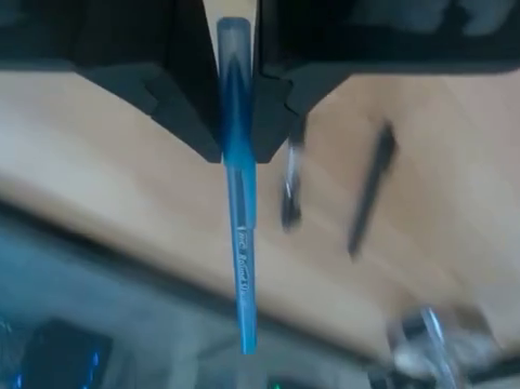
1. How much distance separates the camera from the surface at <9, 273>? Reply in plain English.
The surface at <9, 273> sits about 1.603 m away.
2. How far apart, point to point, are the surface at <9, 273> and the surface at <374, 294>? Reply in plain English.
The distance is about 1.753 m.
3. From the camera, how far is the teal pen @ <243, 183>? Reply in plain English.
Around 0.105 m.
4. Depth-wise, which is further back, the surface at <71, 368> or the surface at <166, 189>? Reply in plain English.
The surface at <71, 368> is farther.
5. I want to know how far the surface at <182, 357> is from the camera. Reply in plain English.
I'd estimate 2.306 m.
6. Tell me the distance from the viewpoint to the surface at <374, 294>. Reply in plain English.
0.384 m from the camera.
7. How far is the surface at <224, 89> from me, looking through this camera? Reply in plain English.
It's 0.088 m away.
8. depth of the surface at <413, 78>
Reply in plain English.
It's about 0.196 m away.
